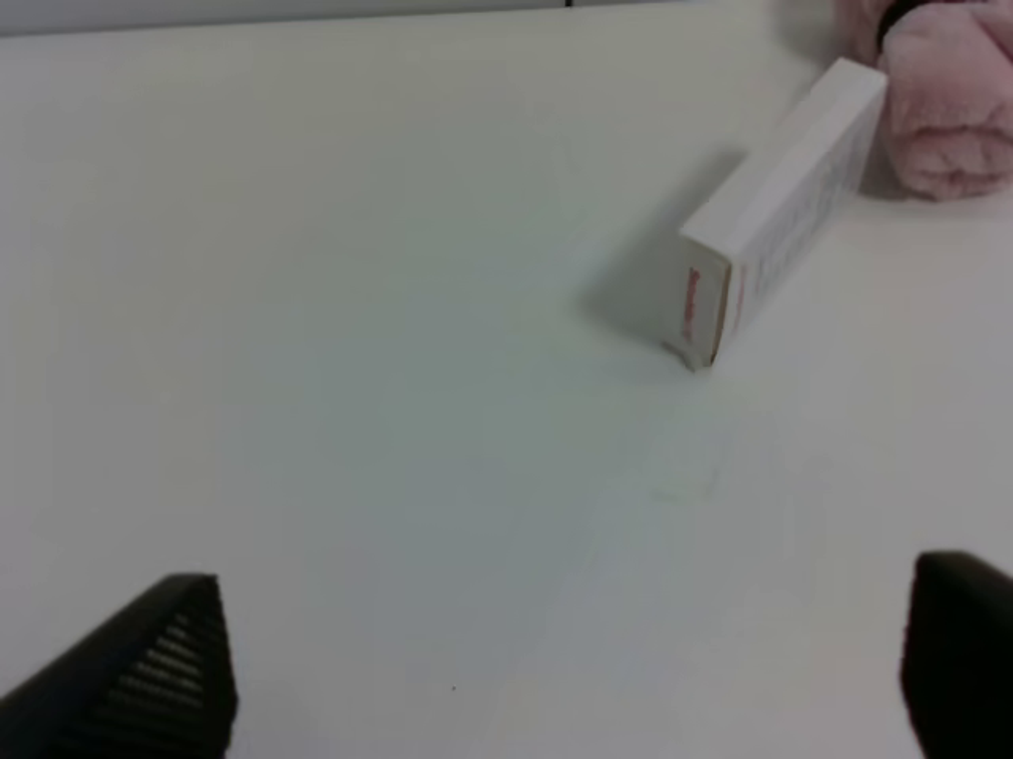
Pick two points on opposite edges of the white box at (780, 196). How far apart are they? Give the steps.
True span ≈ 16.6 cm
Endpoints: (668, 330), (882, 76)
Span in pixels = √((882 − 668)² + (330 − 76)²) = 332 px
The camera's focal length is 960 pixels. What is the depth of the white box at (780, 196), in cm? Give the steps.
Depth = focal length × true span ÷ span in pixels = 960 × 16.6 ÷ 332 = 48.0 cm
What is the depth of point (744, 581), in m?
0.405
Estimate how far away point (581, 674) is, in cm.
38.1
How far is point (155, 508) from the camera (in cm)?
43.4
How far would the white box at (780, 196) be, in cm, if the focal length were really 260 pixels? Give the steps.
Depth = focal length × true span ÷ span in pixels = 260 × 16.6 ÷ 332 = 13.0 cm
